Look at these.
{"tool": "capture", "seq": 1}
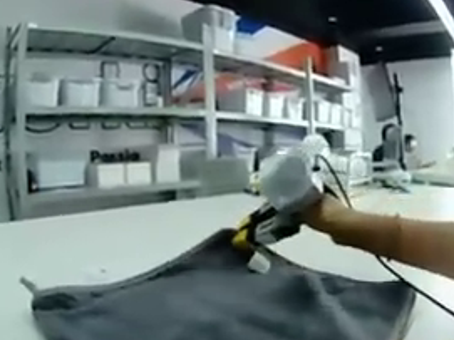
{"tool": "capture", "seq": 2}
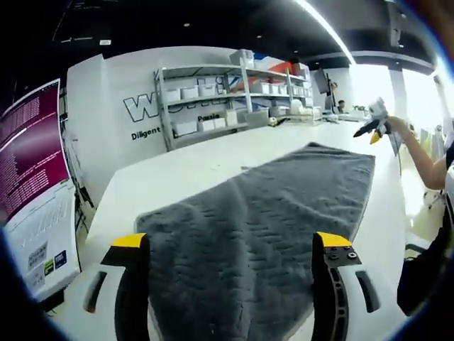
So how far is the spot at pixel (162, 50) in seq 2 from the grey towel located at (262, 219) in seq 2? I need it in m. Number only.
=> 3.21
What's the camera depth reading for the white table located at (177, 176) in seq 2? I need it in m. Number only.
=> 0.50
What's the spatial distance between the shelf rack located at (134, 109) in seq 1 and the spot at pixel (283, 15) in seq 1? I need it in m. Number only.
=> 2.78
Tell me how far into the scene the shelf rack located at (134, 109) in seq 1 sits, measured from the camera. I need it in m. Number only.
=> 2.56
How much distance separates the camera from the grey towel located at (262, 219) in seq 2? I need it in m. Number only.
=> 0.24
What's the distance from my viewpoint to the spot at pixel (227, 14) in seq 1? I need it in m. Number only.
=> 3.16
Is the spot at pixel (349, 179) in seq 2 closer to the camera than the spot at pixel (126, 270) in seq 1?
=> Yes
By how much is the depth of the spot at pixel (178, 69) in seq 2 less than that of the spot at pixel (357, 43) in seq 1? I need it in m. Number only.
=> 3.62
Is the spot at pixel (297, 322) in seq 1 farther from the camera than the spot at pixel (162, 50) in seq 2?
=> No
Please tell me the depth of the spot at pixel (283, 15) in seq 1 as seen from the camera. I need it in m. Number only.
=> 4.33
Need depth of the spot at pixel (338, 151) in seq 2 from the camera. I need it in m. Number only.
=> 0.47
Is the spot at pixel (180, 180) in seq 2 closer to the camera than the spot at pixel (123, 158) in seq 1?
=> Yes
